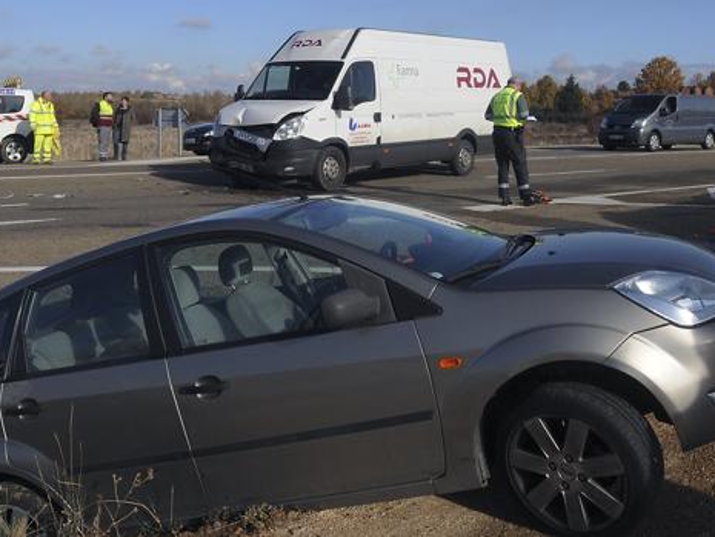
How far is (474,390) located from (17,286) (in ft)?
7.12

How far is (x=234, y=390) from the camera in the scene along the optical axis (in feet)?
11.9

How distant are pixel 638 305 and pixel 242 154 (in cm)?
1210

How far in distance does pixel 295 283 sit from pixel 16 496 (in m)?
1.63

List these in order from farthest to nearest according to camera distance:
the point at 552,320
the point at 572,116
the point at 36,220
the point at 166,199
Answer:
1. the point at 572,116
2. the point at 166,199
3. the point at 36,220
4. the point at 552,320

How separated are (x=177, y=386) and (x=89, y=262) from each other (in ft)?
2.45

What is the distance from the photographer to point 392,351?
11.5 ft

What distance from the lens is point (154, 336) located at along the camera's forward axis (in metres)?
3.80

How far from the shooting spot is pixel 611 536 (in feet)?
11.4

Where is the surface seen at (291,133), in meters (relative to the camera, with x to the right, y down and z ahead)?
(-1.06, -2.18, 14.50)

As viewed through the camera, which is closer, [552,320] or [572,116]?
[552,320]

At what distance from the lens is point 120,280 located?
3.94m

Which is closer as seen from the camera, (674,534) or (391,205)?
(674,534)

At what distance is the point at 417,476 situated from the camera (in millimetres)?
3594

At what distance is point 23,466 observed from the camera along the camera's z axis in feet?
13.1

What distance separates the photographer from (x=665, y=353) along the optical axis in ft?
10.9

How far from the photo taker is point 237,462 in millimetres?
3736

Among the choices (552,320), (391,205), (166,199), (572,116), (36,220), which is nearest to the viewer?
(552,320)

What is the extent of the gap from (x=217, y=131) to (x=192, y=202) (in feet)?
6.03

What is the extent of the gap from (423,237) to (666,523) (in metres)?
1.63

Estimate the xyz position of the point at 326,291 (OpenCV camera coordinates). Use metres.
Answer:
(-0.13, 0.10, 3.74)

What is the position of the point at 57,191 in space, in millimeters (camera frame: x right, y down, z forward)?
(-5345, -1370, 15989)
